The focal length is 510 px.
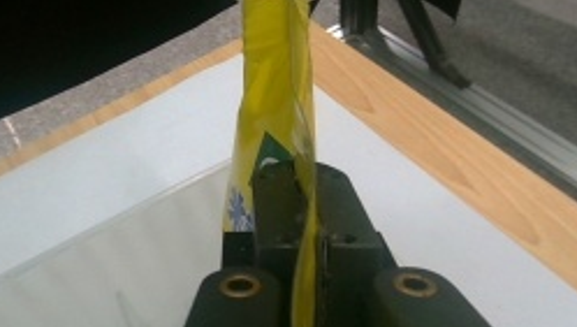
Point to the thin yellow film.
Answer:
(279, 117)

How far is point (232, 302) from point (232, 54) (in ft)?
1.27

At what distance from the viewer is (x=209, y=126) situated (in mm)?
363

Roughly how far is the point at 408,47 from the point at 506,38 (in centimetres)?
26.6

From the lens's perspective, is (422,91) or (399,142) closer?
(399,142)

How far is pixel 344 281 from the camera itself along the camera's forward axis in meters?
0.08

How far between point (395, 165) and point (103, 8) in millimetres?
1034

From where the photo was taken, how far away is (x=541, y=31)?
145.3cm

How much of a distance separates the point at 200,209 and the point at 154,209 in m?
0.02

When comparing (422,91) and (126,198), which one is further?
(422,91)

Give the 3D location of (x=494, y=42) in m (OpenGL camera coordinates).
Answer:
(0.565, 0.332, -1.438)

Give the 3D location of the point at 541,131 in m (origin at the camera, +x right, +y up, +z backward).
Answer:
(0.580, 0.074, -1.205)

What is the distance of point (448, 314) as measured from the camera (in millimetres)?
66

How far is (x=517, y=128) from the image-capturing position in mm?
1214

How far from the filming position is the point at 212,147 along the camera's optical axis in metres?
0.35

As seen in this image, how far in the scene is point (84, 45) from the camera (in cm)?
118.4

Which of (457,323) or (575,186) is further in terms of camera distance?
(575,186)

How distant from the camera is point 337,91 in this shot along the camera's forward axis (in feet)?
1.31
